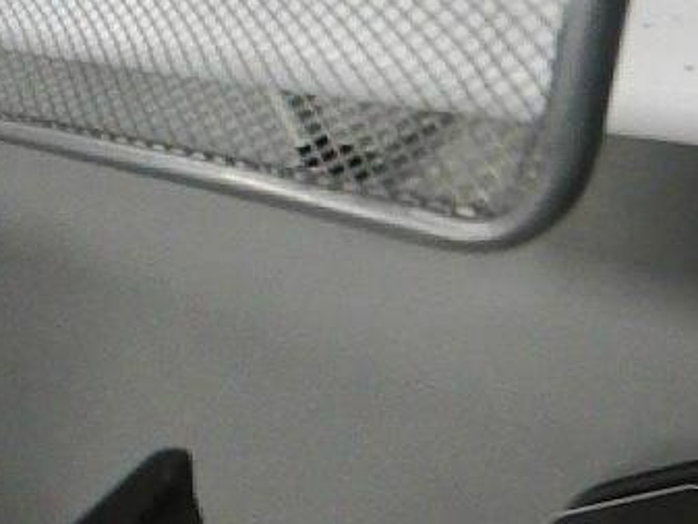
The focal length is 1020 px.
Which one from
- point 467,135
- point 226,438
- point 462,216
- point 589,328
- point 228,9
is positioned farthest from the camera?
point 226,438

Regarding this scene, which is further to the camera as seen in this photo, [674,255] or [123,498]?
[674,255]

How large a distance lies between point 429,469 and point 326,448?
0.547ft

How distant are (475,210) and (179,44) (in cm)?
24.1

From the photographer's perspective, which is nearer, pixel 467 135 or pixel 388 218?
pixel 388 218

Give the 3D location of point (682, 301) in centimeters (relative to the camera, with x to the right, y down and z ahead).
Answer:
(32.7, 3.9, 97.9)

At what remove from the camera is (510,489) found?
1109 millimetres

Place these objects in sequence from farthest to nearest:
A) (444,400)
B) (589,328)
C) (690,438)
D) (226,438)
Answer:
(226,438), (444,400), (589,328), (690,438)

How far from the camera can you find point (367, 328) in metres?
1.272

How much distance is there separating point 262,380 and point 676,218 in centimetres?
62.9

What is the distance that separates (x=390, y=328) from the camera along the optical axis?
1.248 meters

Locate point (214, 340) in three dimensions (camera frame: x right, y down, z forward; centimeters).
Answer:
(-18.8, 11.1, 146.9)

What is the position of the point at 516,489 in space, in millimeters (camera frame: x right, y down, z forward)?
(182, 247, 1103)

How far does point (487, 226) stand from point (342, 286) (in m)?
1.174

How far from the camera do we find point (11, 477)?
6.017 feet

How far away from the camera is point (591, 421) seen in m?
1.043

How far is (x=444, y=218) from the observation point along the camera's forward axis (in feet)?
0.461

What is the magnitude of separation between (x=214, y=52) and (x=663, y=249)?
748 millimetres

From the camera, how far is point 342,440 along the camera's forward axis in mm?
1285

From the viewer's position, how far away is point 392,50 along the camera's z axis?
29.1cm

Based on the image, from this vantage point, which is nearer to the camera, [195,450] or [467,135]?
[467,135]

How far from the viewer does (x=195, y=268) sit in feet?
4.971

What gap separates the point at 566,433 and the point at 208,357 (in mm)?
594
